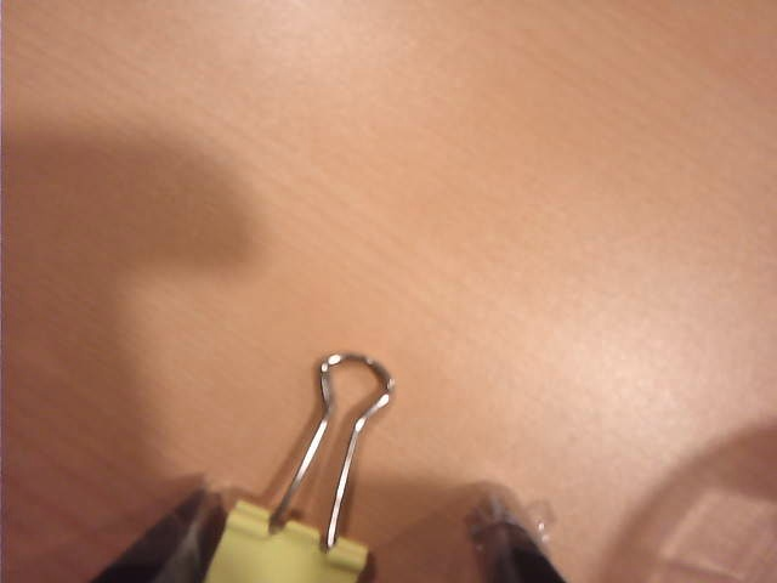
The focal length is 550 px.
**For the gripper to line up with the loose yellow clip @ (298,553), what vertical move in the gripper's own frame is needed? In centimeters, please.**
down: 0.5 centimetres

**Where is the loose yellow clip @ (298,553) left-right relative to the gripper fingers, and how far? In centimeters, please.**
left: 0.8 centimetres

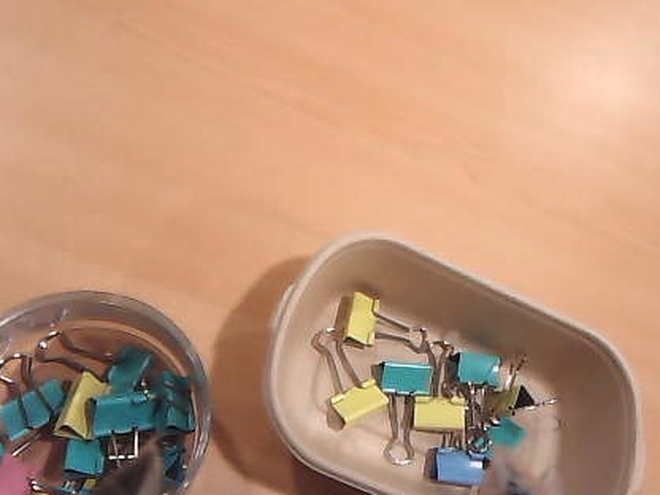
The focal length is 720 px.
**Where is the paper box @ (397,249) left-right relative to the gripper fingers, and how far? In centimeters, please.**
right: 0.9 centimetres

